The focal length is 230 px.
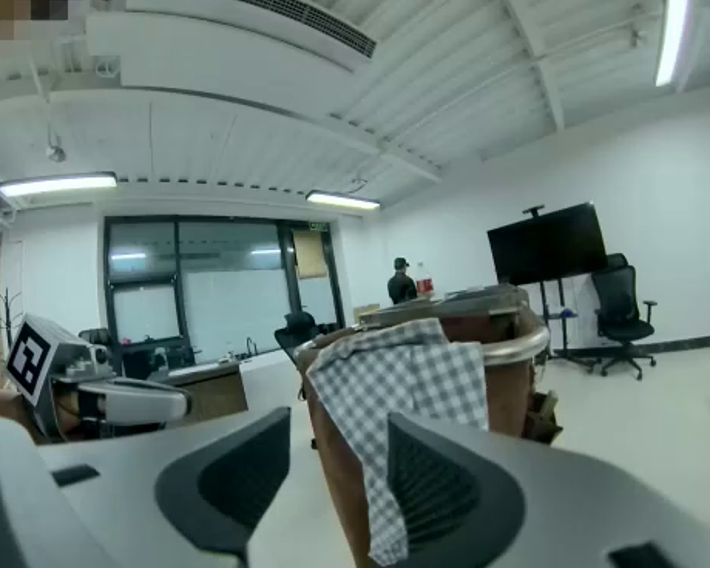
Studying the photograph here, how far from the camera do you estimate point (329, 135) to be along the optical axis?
2093 millimetres

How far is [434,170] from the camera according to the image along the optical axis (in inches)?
131.05

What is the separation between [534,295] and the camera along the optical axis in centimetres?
251.2

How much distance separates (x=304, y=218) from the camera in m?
3.997

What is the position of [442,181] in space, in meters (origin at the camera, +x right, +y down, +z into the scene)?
(1.383, -1.624, 3.441)

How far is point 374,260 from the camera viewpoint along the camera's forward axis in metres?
4.385

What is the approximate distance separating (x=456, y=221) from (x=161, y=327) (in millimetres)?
4373

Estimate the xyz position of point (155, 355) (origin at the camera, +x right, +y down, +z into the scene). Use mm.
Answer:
(-2550, 902, 2314)

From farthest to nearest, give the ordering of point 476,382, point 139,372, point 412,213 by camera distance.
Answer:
point 412,213 → point 139,372 → point 476,382

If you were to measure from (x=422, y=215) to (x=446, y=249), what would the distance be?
730mm

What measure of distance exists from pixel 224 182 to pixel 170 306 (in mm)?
1814

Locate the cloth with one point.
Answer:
[403, 380]

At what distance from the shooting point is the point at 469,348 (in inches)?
9.64

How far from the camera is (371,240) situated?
4415 mm

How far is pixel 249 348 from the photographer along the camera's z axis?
310.9cm

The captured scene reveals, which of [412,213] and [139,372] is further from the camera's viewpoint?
[412,213]

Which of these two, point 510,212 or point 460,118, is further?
point 510,212

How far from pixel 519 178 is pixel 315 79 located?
108.37 inches
